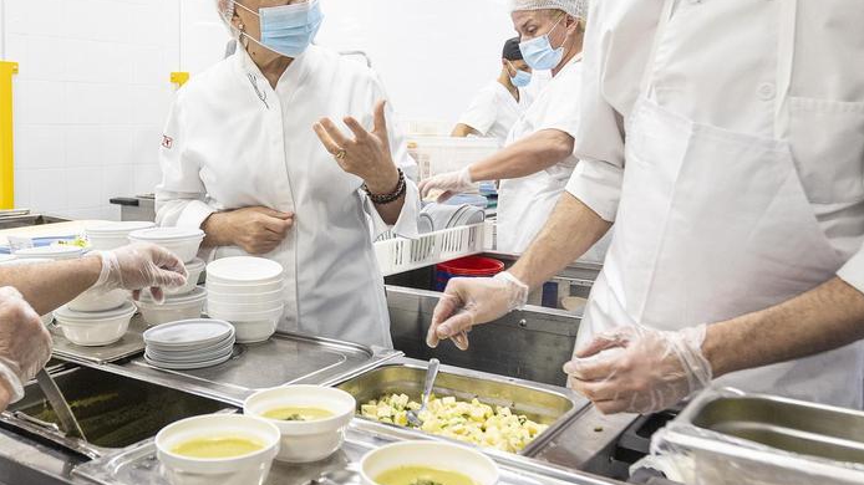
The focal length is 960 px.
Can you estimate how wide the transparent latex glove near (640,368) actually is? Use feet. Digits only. 0.3
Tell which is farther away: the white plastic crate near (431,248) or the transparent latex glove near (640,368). white plastic crate
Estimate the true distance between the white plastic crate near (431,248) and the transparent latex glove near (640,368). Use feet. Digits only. 3.9
